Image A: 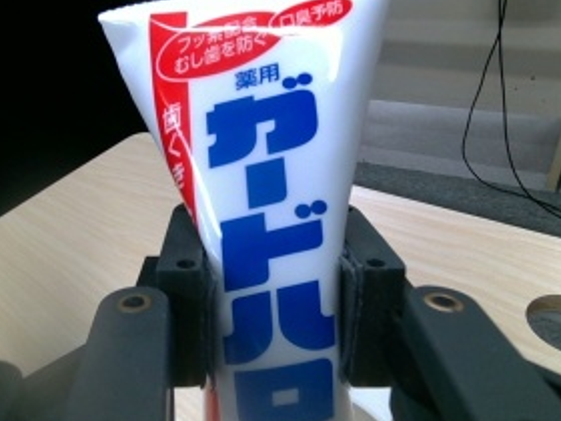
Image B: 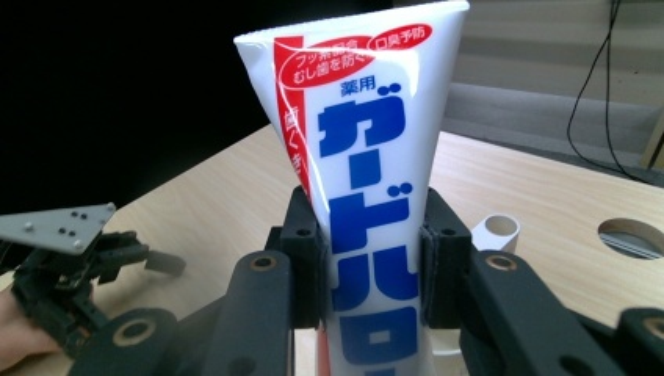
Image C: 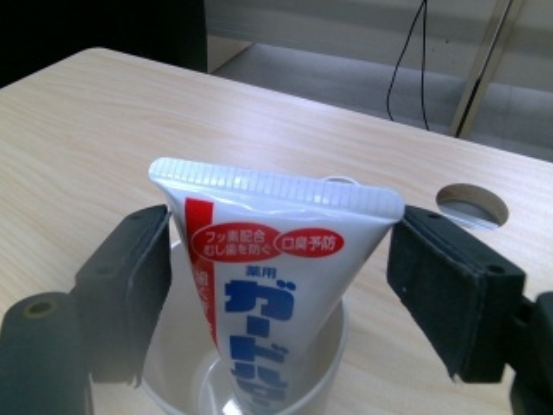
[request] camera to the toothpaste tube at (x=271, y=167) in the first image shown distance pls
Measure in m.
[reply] Approximately 0.078 m
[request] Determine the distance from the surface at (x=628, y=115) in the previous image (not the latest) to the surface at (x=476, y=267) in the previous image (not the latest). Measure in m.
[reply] Approximately 1.524 m
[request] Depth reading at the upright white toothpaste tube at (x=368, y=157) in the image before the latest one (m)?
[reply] Approximately 0.077 m
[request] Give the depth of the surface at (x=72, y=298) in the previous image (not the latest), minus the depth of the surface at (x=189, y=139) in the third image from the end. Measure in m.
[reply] 0.215 m
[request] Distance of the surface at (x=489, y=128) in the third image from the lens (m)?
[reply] Approximately 1.440 m
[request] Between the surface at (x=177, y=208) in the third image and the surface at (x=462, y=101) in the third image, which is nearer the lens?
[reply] The surface at (x=177, y=208) in the third image
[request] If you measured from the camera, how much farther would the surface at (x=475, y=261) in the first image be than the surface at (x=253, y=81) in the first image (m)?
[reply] Approximately 0.290 m
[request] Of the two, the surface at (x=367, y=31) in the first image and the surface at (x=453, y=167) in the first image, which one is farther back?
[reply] The surface at (x=453, y=167) in the first image
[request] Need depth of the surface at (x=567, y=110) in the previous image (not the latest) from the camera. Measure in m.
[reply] Approximately 1.317 m
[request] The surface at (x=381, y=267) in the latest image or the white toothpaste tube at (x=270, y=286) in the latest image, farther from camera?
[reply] The surface at (x=381, y=267) in the latest image
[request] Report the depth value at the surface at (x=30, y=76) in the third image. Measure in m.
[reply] Approximately 0.482 m
